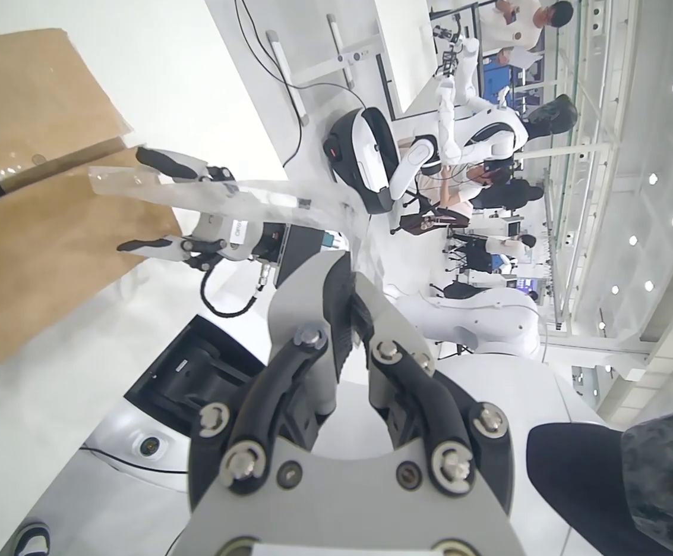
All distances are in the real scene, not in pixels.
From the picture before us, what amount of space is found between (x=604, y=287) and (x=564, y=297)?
2.756 ft

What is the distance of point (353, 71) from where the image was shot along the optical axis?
219.3 centimetres

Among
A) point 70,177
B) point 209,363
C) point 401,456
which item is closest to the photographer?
point 401,456

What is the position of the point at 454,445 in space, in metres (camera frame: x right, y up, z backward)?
(0.026, -0.037, -0.060)

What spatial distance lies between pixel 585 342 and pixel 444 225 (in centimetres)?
486.2

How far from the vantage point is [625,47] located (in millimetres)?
3842

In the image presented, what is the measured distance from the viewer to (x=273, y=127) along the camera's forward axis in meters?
1.516

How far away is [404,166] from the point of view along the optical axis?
1.866 m

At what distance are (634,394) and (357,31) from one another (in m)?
7.230

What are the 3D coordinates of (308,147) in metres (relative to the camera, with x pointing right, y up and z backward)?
(-0.177, 0.836, -1.801)

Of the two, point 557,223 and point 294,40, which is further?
point 557,223

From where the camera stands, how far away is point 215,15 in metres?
1.188

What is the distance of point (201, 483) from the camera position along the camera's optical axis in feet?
0.204

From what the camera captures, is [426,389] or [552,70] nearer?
[426,389]

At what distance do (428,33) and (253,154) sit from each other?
174.6 cm

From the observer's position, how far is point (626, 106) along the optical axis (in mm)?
4288

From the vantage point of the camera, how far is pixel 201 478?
0.063 m

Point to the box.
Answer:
(29, 157)
